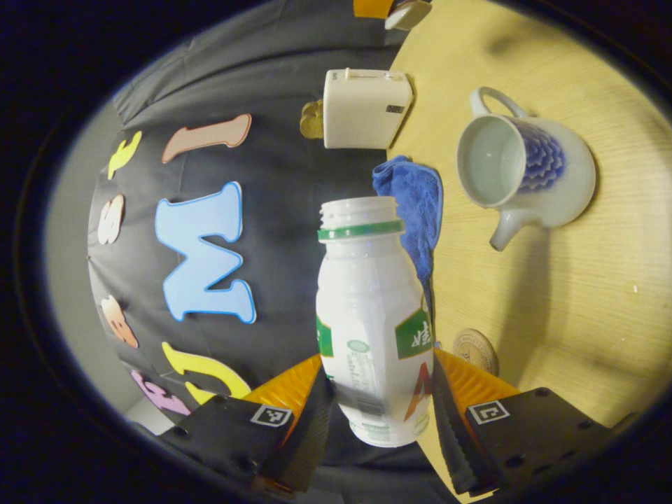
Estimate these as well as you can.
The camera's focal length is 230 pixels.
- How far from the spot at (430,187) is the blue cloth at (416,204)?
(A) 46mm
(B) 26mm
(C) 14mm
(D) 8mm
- A
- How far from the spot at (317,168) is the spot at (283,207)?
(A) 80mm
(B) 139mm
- B
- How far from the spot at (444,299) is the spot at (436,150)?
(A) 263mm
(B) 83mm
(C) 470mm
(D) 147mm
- A
